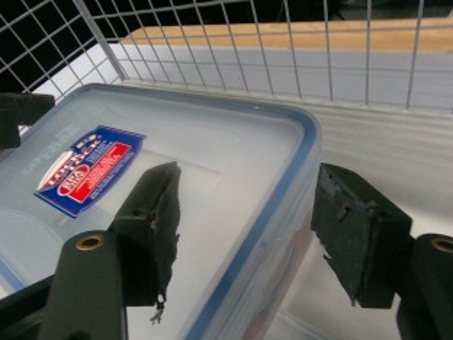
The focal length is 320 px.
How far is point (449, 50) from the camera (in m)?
0.247
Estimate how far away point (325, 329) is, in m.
0.139
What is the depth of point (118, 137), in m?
0.199
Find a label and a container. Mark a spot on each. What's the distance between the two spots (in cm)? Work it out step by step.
Label: pixel (106, 151), depth ≈ 19.3 cm
Container: pixel (249, 265), depth ≈ 9.3 cm
Offset in the image plane ≈ 8.7 cm
Depth offset = 19.3 − 9.3 = 10.0 cm
Straight-line distance = √(offset in the image plane² + depth offset²) = √(8.7² + 10.0²) = 13.3 cm
